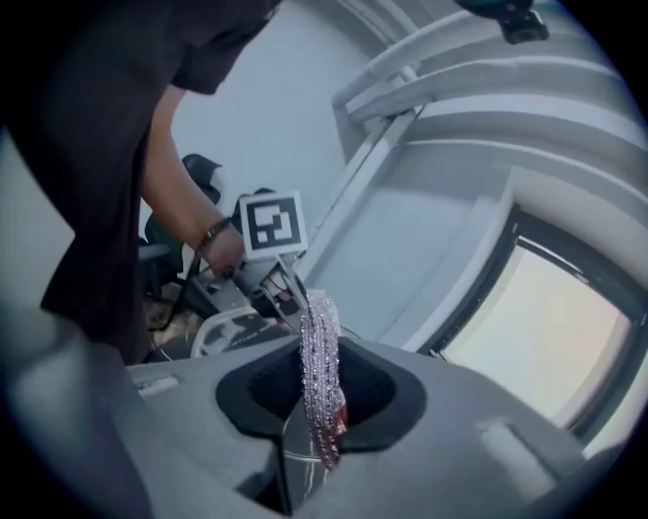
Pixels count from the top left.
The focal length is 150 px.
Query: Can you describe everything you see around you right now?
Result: A sparkly, pinkish-silver strip hangs in front of me, near the dark opening of a grey gripper body. Behind it, a person in a dark short-sleeved top is holding a device with a black-and-white square marker on it. The room has pale walls, pipes running along the top and a dark-framed window-like panel on the right.
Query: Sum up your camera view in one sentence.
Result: My wide-angle view shows a glittery strip dangling in front of my gripper while a person holds a marked device in a pale-walled room.
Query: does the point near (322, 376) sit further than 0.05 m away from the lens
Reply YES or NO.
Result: YES
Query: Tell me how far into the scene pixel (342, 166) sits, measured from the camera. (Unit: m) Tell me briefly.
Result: Roughly 1.154 m from the viewpoint.
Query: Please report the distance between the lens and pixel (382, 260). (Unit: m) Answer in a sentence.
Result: Its depth is about 0.736 m.
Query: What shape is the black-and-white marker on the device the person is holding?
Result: The marker is square.
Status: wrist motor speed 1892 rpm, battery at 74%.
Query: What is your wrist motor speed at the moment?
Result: It's 1892 rpm.
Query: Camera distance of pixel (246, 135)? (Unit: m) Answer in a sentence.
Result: That's 0.808 m.
